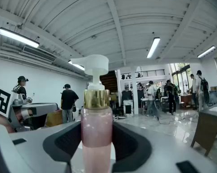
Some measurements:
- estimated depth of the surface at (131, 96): 400.5 centimetres.
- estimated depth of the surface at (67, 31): 131.2 centimetres.
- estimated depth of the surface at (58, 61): 261.9 centimetres.
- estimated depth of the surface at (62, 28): 117.2 centimetres.
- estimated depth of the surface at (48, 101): 235.2 centimetres.
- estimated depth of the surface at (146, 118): 272.8 centimetres.
